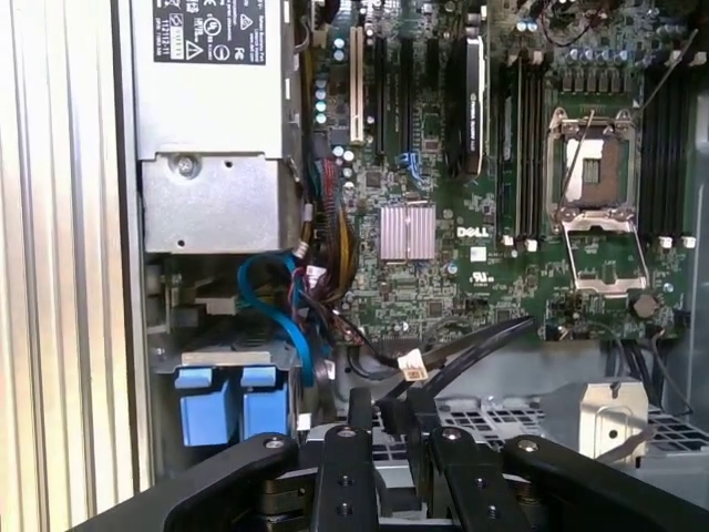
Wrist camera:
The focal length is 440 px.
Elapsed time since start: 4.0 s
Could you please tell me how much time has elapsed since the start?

4.0 s

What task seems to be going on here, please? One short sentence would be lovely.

A robot or hand-held gripper seems to be working inside an open desktop computer, perhaps to service or take apart its components.

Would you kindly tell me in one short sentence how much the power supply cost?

I'm afraid the photo can't show what the power supply cost.

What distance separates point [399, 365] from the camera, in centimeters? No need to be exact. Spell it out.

Twenty-four centimetres.

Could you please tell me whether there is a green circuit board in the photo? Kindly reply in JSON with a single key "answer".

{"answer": "yes"}

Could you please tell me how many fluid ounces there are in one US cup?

8 fluid ounces

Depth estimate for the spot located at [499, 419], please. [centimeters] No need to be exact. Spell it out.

Thirty-six centimetres.

